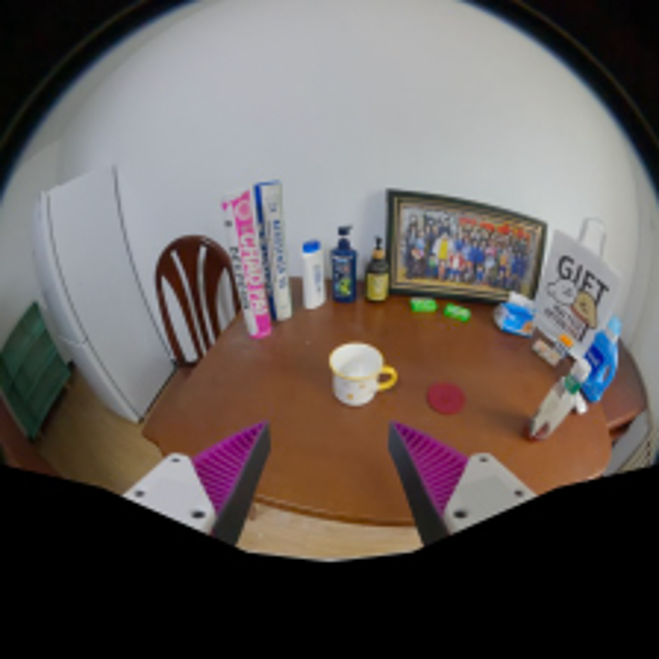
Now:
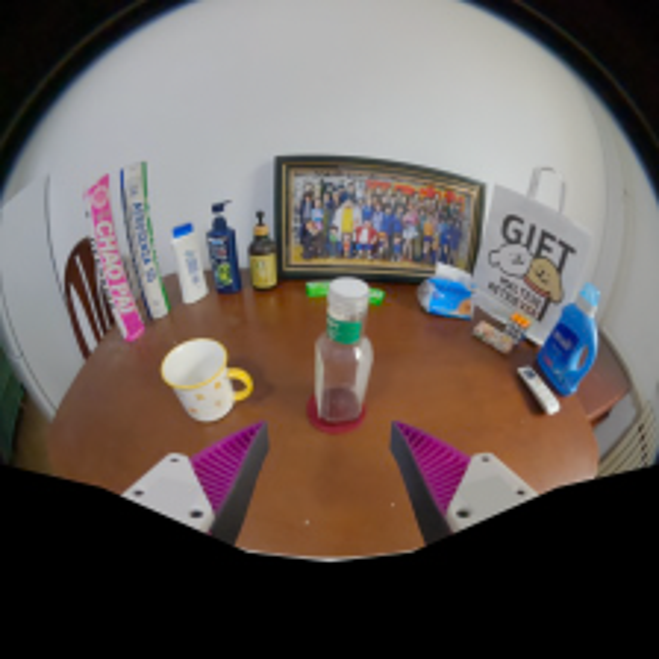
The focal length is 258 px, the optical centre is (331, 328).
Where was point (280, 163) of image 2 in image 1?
[392, 196]
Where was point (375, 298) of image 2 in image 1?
[462, 315]
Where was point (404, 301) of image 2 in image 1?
[483, 319]
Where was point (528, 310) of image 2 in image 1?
[572, 333]
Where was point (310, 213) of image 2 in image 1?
[414, 241]
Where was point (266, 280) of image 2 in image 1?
[379, 295]
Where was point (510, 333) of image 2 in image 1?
[558, 350]
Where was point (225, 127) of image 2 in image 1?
[337, 154]
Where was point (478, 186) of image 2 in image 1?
[541, 226]
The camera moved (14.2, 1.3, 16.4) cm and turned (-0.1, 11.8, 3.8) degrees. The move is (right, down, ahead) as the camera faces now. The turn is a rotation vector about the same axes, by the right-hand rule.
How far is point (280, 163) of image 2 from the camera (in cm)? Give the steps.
Same point in image 1: (392, 196)
Lens distortion: too large to triangulate
Depth by eye ≈ 54.6 cm
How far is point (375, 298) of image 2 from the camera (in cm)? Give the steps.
Same point in image 1: (462, 315)
Lens distortion: too large to triangulate
Depth by eye ≈ 61.4 cm
